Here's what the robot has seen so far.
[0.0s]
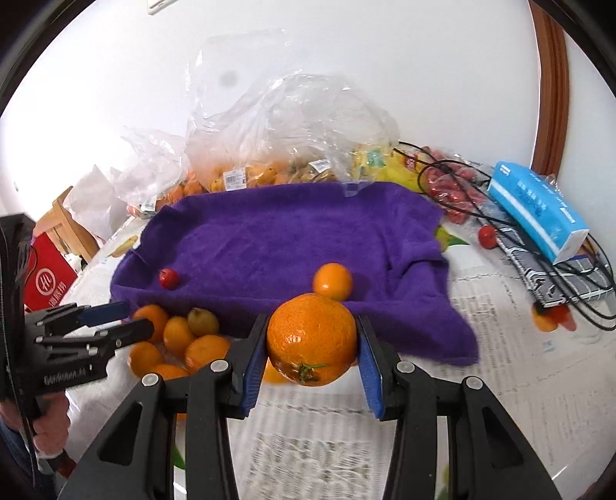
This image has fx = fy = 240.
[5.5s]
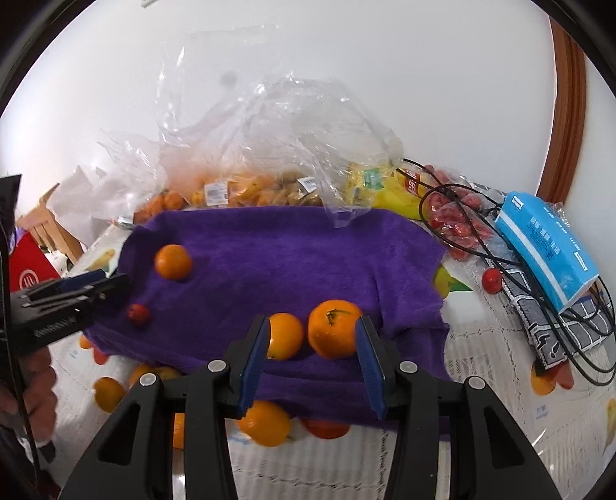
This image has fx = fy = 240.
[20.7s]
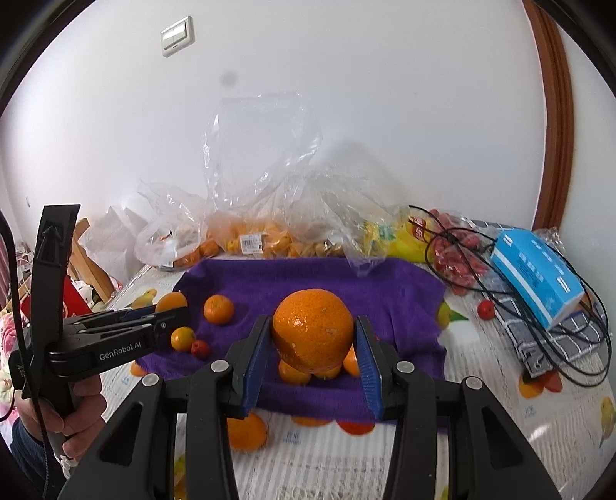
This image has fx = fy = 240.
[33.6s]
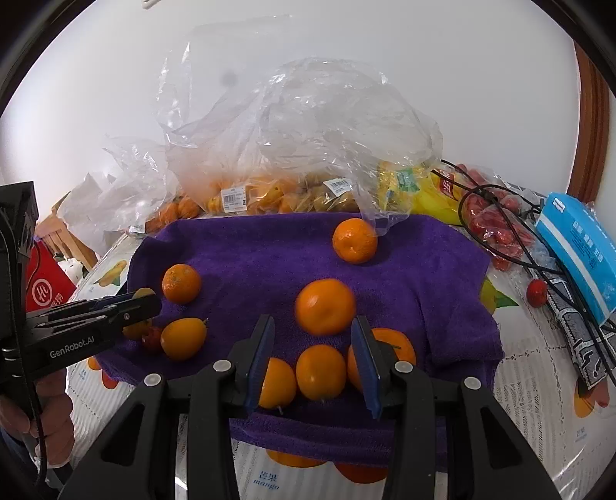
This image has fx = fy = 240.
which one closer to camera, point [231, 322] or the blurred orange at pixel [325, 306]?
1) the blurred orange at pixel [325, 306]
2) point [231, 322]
1
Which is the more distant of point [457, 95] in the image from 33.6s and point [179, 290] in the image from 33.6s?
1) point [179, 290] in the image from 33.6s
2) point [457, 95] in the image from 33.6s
2
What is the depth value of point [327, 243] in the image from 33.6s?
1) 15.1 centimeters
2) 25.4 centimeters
2
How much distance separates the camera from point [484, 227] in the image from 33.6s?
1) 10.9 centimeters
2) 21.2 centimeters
2
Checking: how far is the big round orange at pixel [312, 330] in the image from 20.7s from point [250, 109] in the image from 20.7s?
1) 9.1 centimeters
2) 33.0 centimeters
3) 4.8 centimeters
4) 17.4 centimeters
2
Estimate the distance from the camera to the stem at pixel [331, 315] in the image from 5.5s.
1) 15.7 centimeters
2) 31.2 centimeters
1
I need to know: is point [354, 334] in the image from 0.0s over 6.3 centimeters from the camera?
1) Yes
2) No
1
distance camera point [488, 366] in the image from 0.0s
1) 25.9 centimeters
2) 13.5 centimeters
2
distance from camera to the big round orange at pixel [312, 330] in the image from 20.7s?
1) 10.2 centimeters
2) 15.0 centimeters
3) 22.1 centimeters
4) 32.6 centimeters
1
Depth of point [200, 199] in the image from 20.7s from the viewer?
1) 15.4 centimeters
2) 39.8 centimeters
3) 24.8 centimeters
2
